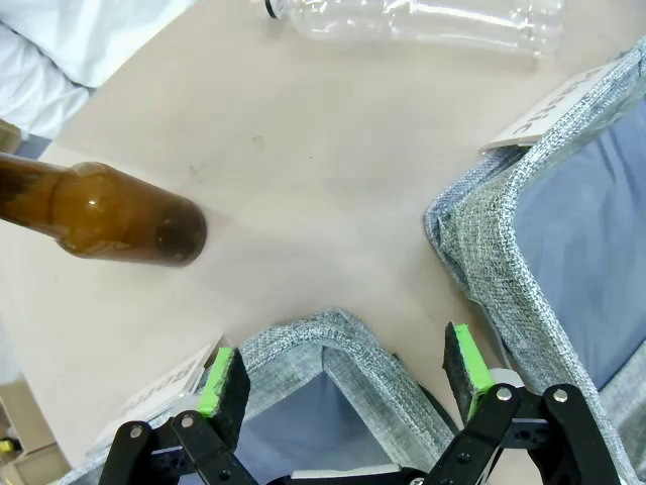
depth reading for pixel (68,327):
11.2 in
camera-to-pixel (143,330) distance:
10.6 in
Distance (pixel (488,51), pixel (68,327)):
17.6 in
